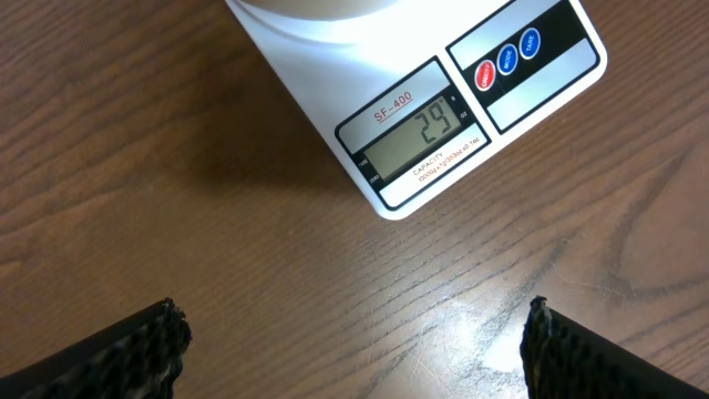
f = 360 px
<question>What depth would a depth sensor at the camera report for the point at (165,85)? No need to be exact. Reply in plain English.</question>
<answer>Its depth is about 8 in.</answer>
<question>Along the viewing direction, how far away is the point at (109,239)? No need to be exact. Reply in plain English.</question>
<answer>Somewhere near 9 in.</answer>
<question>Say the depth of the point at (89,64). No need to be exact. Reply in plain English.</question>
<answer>About 8 in.</answer>
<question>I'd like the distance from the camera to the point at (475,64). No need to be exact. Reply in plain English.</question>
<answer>The point at (475,64) sits about 8 in away.</answer>
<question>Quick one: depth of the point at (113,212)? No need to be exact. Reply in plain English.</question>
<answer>The camera is 9 in from the point at (113,212).</answer>
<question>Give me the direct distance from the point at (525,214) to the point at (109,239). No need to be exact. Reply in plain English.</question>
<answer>About 10 in apart.</answer>
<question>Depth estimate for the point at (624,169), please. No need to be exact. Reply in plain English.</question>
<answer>Around 8 in.</answer>
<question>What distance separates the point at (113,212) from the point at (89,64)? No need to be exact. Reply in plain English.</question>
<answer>The distance is about 4 in.</answer>
